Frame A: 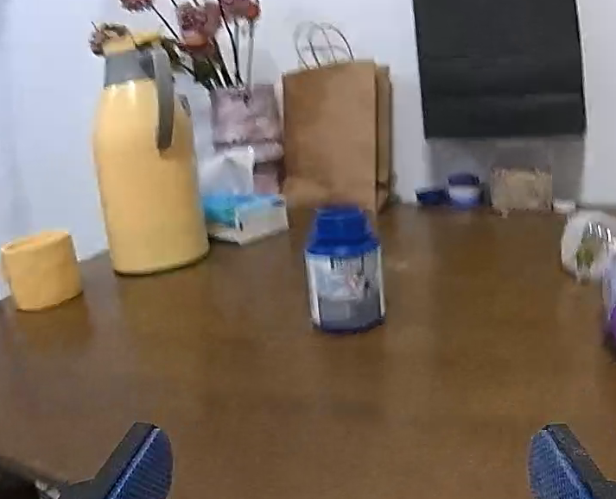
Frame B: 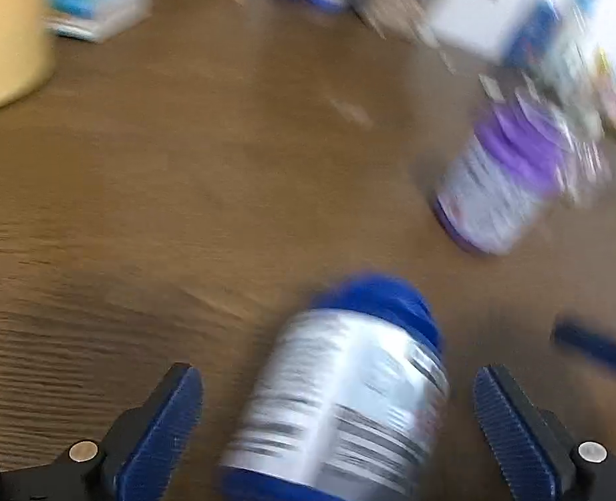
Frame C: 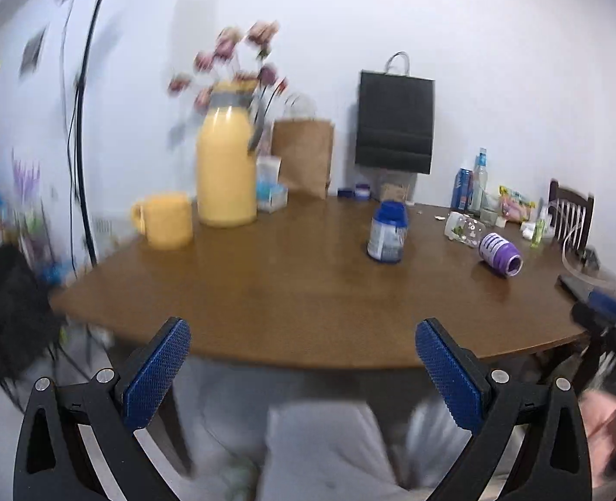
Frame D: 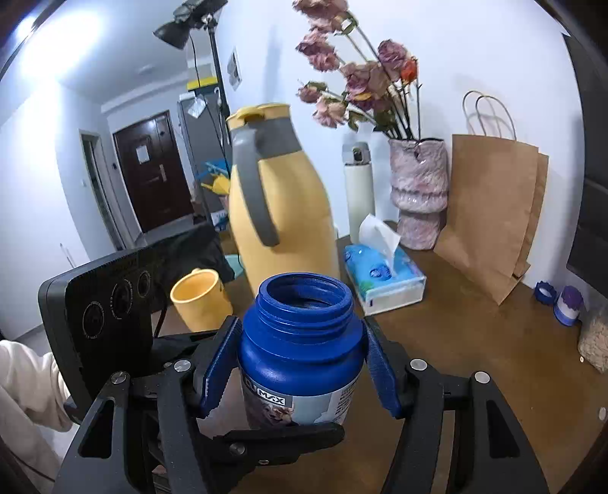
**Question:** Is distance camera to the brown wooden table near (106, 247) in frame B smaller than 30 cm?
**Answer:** yes

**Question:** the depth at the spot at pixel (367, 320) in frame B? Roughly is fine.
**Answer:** 14 cm

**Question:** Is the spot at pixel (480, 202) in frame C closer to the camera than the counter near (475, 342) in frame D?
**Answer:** no

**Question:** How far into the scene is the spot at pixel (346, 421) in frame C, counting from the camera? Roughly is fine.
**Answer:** 29 cm

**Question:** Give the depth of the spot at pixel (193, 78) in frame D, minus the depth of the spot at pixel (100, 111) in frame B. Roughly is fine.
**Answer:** 240 cm

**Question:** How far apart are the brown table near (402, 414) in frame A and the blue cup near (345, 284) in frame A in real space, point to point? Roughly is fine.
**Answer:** 13 cm

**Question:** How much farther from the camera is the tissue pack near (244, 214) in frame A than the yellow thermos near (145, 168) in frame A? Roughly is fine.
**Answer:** 12 cm

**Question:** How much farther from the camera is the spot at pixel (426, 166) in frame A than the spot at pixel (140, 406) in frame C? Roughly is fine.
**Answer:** 87 cm

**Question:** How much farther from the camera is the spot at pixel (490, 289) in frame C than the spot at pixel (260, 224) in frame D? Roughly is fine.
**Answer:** 14 cm

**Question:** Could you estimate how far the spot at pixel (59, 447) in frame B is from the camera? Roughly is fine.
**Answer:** 12 cm

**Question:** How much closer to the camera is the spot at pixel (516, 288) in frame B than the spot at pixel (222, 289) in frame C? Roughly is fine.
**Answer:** 8 cm

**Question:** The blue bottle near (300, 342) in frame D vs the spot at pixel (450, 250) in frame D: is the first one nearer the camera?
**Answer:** yes

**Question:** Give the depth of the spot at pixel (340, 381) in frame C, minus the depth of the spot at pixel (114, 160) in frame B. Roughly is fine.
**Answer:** 14 cm

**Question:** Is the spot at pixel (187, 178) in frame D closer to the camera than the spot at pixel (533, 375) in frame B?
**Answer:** no

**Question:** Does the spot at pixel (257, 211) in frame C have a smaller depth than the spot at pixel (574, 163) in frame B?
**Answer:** no

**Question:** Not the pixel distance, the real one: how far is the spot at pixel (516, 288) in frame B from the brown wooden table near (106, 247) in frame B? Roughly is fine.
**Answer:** 25 cm

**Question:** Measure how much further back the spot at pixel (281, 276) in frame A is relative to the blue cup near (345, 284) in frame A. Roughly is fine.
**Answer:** 18 cm

